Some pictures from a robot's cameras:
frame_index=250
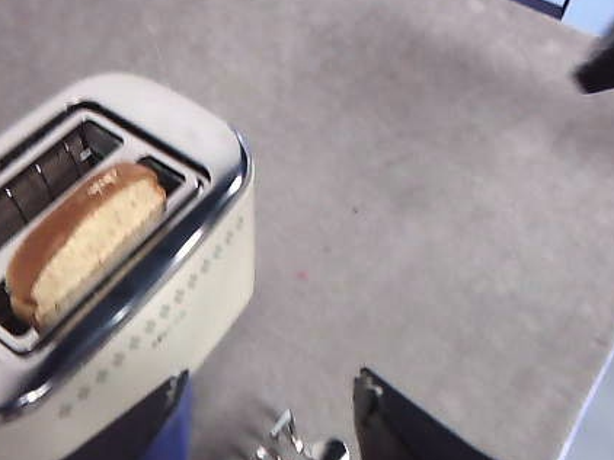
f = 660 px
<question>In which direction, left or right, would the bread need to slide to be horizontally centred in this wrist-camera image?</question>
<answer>Right</answer>
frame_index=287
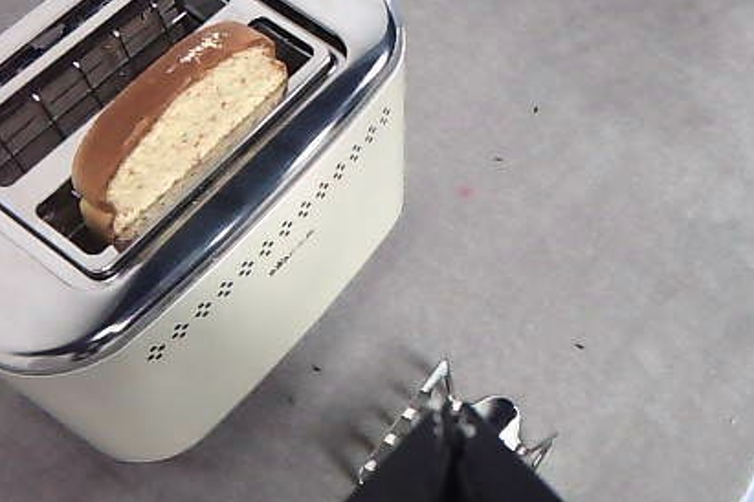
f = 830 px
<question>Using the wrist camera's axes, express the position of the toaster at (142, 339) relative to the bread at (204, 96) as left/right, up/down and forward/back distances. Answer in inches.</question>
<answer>Left 1.2 inches, down 3.9 inches and forward 0.5 inches</answer>
